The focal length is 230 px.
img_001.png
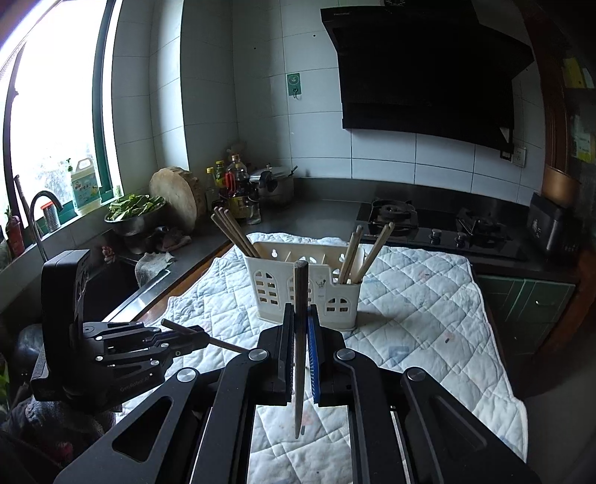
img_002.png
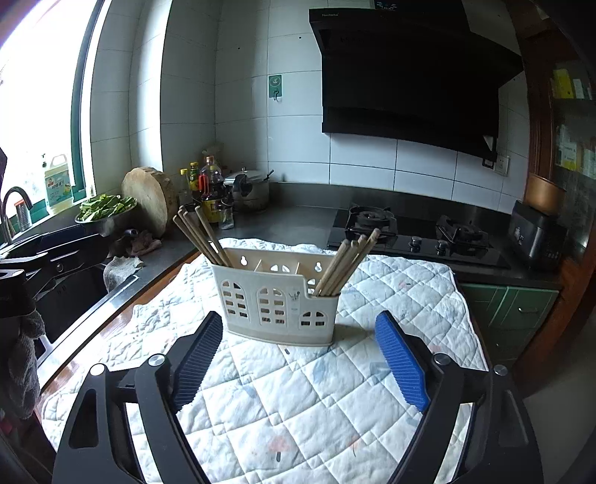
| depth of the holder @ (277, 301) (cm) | 33 |
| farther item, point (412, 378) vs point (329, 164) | point (329, 164) |
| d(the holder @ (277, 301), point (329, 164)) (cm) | 92 |
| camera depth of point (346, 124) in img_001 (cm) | 93 |
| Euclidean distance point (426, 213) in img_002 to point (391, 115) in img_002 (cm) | 51 |
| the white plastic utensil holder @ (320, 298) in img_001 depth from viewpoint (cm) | 37 |
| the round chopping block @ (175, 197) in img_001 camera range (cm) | 81 |
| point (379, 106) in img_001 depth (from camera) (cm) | 83 |
